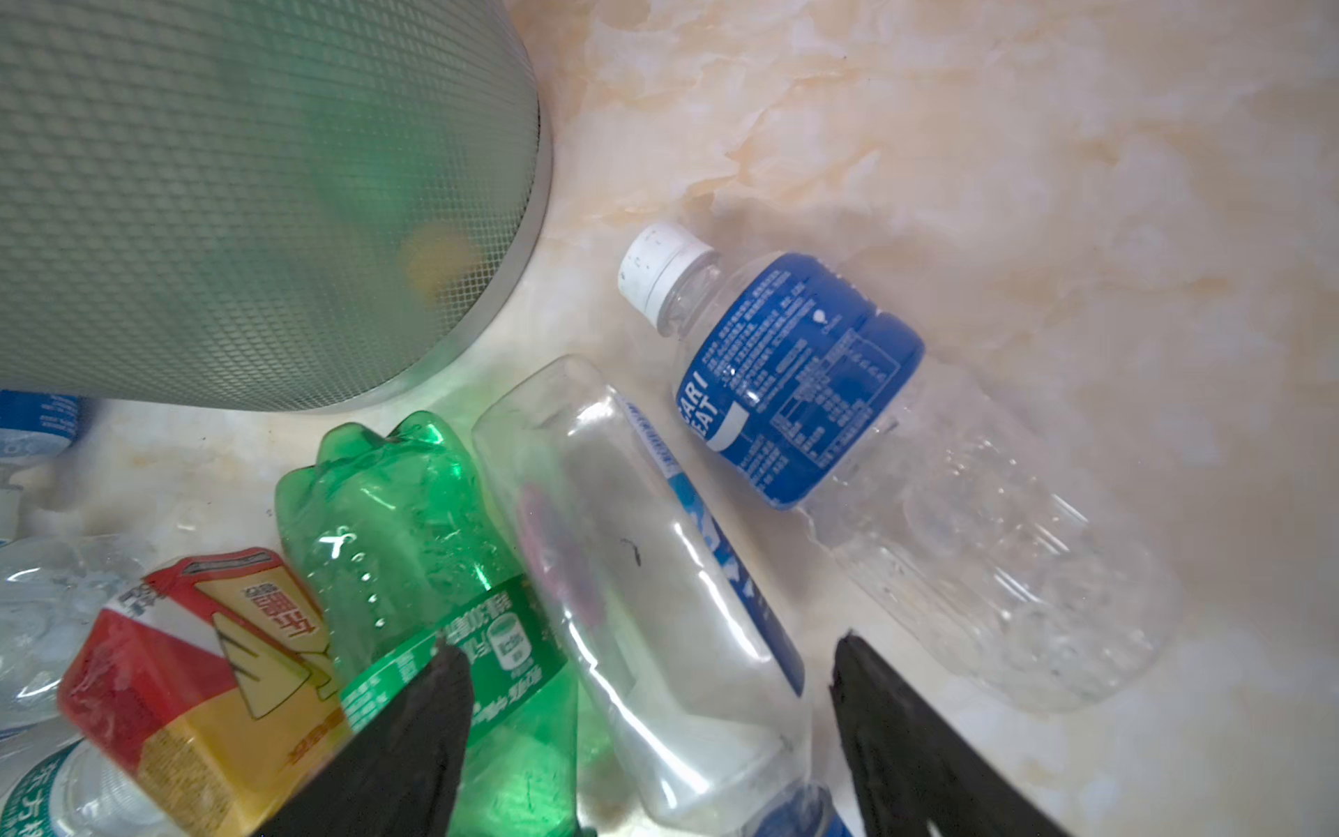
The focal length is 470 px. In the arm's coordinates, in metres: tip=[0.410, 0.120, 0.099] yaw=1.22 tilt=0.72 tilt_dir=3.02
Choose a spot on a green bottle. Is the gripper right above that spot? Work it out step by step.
Green bottle: at (405, 522)
Going straight down, the gripper lands at: (670, 625)
Gap right in the image ≈ -0.085 m
Gap up in the image ≈ 0.025 m
Image right, in the arm's axes = (cos(yaw), sin(yaw)) = (cos(1.22), sin(1.22)) = (0.344, 0.939)
Image up, in the arm's axes = (-sin(yaw), cos(yaw)) = (-0.939, 0.344)
Move = gap right × image right + gap up × image up = -0.085 × (0.344, 0.939) + 0.025 × (-0.939, 0.344) = (-0.053, -0.071) m
New position = tip + move = (0.410, 0.120) + (-0.053, -0.071) = (0.357, 0.049) m
Length of the move = √((-0.053)² + (-0.071)²) = 0.089 m
Lined up (within 0.02 m)? 0.089 ≥ 0.02, so no
